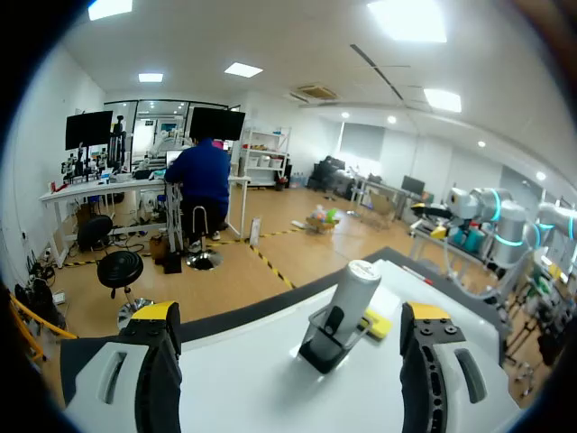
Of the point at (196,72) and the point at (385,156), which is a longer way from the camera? point at (385,156)
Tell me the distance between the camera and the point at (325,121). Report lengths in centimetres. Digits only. 524
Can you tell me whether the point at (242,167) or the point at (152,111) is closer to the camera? point at (242,167)
